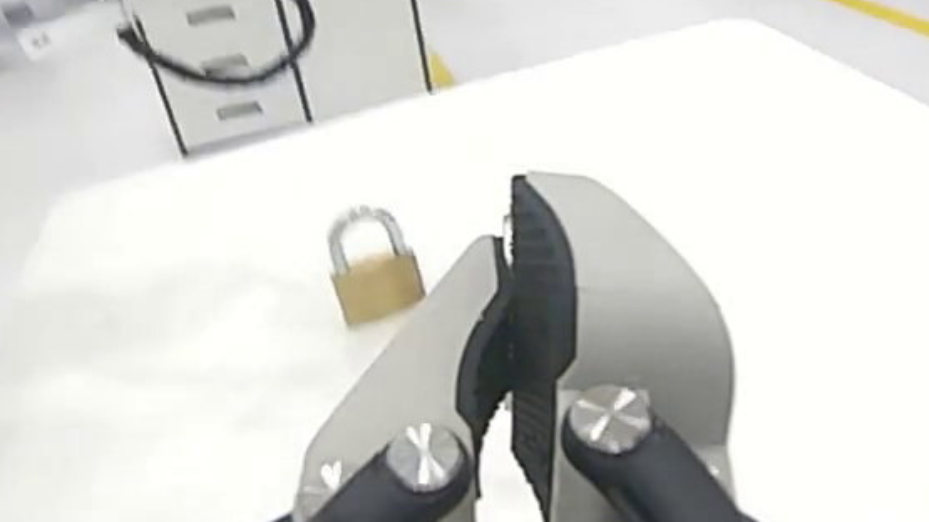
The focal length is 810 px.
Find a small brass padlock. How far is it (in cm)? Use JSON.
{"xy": [372, 266], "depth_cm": 41.4}
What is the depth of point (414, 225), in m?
0.511
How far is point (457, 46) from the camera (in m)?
3.081
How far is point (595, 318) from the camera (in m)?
0.103
